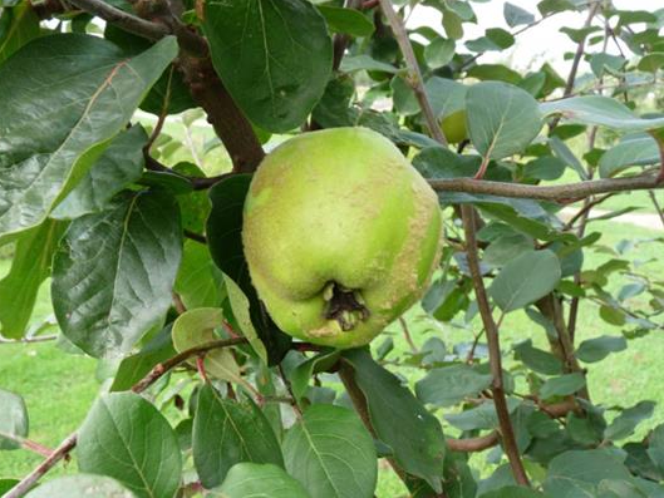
The green fruit at pixel (340, 236) width (centimeters)?
Answer:
Best guess: 8.6cm.
which of the green fruit at pixel (340, 236) and the tree branch at pixel (491, 348) does the camera see from farther away
Answer:
The tree branch sits farther back.
